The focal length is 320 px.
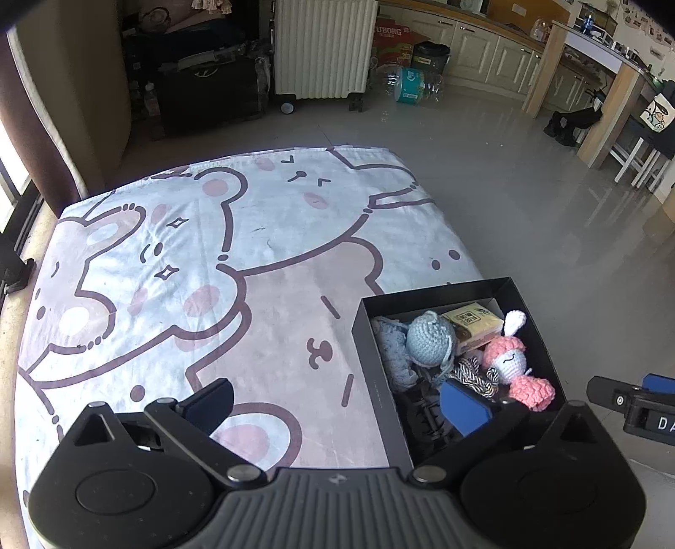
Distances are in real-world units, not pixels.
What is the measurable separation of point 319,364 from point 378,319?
0.263 ft

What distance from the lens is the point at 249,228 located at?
437mm

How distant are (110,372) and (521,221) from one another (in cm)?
102.4

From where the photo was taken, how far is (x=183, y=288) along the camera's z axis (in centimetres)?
37.4

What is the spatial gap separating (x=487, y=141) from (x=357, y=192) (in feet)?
3.203

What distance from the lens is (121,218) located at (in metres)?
0.440

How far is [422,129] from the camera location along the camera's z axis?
1.036 meters

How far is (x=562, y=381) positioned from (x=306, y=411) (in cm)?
56.7

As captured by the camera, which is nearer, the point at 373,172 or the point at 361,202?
the point at 361,202

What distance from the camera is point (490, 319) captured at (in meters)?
0.339

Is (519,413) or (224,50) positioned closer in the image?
(519,413)

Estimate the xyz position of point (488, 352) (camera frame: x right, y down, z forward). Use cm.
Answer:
(17.3, 5.0, 32.7)

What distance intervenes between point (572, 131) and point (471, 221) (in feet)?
4.552

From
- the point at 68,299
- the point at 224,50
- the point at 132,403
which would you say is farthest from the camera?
the point at 224,50

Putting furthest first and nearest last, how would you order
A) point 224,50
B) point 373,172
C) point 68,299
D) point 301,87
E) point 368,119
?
point 368,119 → point 301,87 → point 224,50 → point 373,172 → point 68,299

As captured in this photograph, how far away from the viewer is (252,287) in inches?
15.08

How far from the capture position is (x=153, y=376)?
0.310 m

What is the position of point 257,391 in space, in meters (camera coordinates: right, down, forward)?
(-0.082, 0.087, 0.317)

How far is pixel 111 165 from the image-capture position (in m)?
0.722

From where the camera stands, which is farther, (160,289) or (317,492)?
(160,289)

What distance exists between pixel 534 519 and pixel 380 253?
0.408m

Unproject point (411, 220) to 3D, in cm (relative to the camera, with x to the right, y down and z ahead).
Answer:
(11.9, -13.9, 47.5)

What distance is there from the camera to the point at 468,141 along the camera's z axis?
1.039 meters
